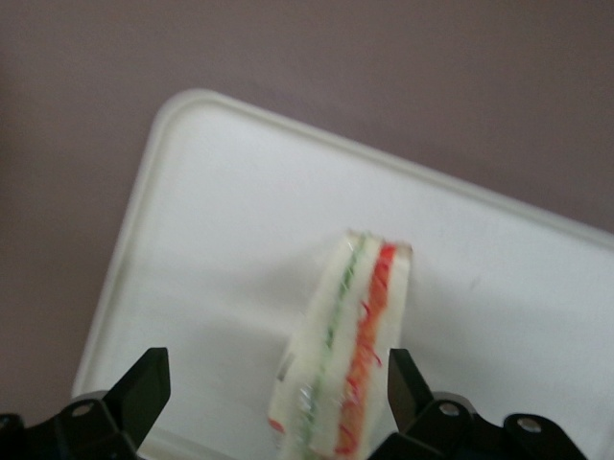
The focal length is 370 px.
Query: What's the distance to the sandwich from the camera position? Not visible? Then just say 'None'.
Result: 0.224 m
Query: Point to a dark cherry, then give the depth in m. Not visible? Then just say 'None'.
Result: None
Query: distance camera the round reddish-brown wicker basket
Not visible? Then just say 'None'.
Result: None
